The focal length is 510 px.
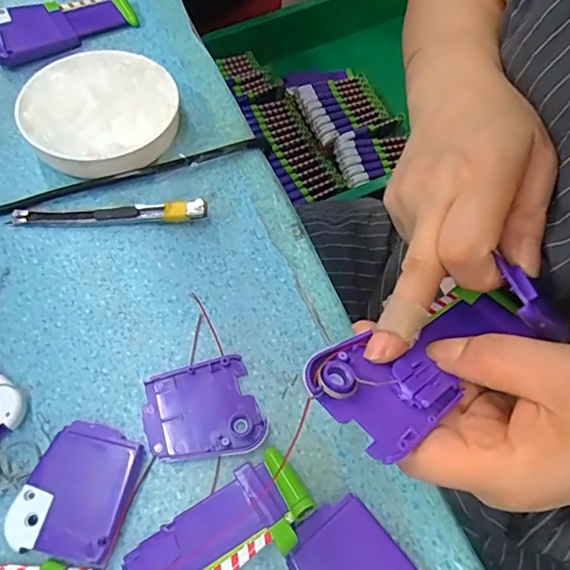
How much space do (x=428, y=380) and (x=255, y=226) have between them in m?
0.163

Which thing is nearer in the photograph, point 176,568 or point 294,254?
point 176,568

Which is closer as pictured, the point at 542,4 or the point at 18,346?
the point at 542,4

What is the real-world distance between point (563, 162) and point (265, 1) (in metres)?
0.831

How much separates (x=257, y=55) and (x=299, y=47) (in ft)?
0.264

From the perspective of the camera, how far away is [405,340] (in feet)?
0.734

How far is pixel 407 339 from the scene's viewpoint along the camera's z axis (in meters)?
0.224

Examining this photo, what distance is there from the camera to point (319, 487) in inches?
10.49

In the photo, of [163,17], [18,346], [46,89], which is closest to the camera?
[18,346]

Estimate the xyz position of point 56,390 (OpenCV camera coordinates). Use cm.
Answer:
(-12.8, 5.9, 28.0)

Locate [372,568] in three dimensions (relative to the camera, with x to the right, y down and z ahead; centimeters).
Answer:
(4.1, 13.3, 24.1)

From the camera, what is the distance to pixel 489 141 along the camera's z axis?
0.237 m

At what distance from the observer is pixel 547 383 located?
0.197 metres

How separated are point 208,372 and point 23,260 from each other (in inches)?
5.60

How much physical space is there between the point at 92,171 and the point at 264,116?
1.485 feet

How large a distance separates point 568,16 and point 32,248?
1.054 ft

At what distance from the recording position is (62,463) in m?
0.252

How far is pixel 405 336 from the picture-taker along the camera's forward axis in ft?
0.734

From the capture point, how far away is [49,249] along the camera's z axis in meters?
0.320

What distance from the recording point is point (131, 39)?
0.415 metres

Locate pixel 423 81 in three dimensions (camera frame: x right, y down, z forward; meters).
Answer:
(0.084, -0.123, 0.308)

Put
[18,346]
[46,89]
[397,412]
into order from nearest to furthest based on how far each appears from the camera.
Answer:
[397,412], [18,346], [46,89]

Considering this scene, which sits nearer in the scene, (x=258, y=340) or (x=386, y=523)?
(x=386, y=523)
